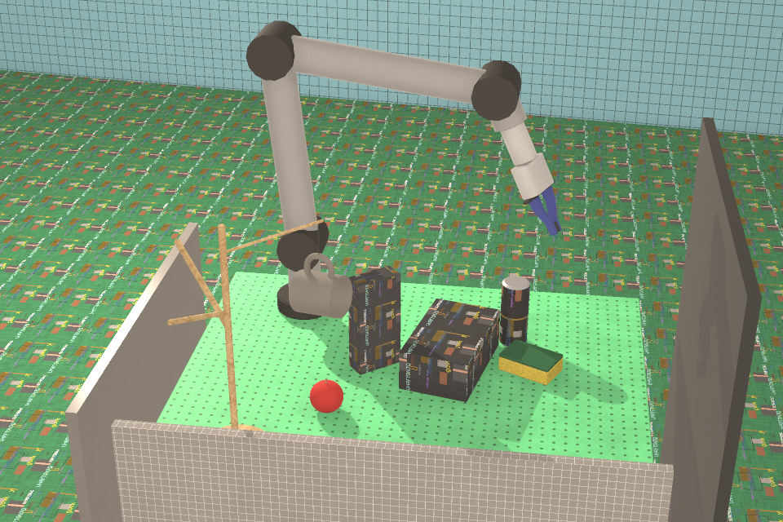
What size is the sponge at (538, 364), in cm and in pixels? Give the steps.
Physical size ≈ 11.3 cm
Endpoints: (501, 352), (559, 371)
Size in the image = √((559 - 501)² + (371 - 352)²) = 61 px
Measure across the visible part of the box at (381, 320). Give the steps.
Physical size ≈ 9.8 cm
Endpoints: (348, 320), (400, 320)
Size in the image = 400 - 348 = 52 px
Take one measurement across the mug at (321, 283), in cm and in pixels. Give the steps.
Physical size ≈ 9.7 cm
Endpoints: (292, 279), (352, 289)
Size in the image = √((352 - 292)² + (289 - 279)²) = 61 px
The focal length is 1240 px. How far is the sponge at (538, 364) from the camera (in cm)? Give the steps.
Depth = focal length × physical size / size in the image = 1240 × 11.3 / 61 = 229.7 cm
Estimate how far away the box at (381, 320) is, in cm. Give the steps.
Depth = focal length × physical size / size in the image = 1240 × 9.8 / 52 = 233.7 cm
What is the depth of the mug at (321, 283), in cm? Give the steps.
Depth = focal length × physical size / size in the image = 1240 × 9.7 / 61 = 197.2 cm
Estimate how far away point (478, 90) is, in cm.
226.7
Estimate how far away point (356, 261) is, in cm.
407.7
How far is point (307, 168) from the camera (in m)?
2.39
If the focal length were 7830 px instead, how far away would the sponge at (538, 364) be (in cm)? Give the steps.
Depth = focal length × physical size / size in the image = 7830 × 11.3 / 61 = 1450.5 cm
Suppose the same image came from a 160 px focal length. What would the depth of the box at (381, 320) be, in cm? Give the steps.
Depth = focal length × physical size / size in the image = 160 × 9.8 / 52 = 30.2 cm
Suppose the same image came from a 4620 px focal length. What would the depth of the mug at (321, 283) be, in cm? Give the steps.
Depth = focal length × physical size / size in the image = 4620 × 9.7 / 61 = 734.7 cm
